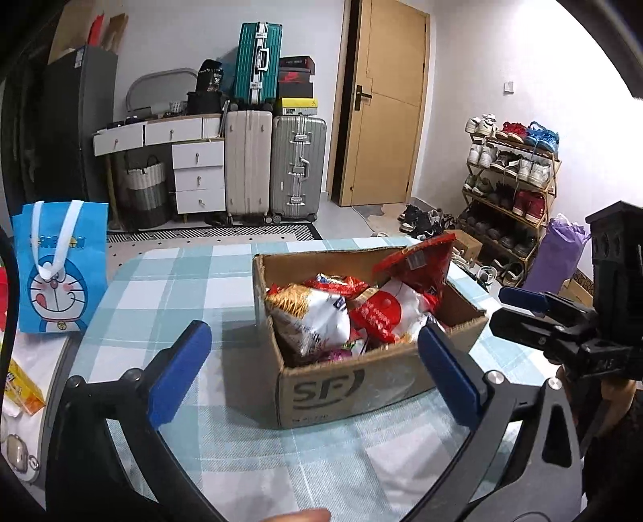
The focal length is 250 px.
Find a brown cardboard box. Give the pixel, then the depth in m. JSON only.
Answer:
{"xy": [354, 386], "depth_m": 0.219}

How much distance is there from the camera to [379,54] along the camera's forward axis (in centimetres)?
222.6

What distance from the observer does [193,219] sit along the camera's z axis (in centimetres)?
229.3

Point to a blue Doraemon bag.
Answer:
(60, 273)

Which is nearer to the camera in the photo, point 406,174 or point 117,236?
point 117,236

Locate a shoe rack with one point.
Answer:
(510,181)

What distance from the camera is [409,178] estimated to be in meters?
3.244

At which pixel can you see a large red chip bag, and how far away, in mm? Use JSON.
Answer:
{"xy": [422, 265], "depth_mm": 297}

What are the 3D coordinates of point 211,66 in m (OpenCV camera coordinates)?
(-0.916, -1.661, 1.596)

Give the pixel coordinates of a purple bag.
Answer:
(559,253)

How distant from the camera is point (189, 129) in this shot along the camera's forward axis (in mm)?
1770

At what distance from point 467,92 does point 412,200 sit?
1.795 m

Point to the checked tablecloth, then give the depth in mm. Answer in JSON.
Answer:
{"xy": [169, 289], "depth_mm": 461}

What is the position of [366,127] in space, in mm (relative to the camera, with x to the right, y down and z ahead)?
(628, -1509, 2662)

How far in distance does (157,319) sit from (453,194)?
313.1cm

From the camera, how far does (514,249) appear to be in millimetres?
1586

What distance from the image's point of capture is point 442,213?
2.577 metres

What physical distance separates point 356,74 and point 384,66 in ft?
1.457

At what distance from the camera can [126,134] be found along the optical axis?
5.028ft

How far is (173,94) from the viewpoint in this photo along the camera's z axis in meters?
1.813

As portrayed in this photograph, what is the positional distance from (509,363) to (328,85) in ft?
10.001

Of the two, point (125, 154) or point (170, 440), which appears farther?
point (125, 154)

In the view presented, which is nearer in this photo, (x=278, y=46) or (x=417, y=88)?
(x=278, y=46)
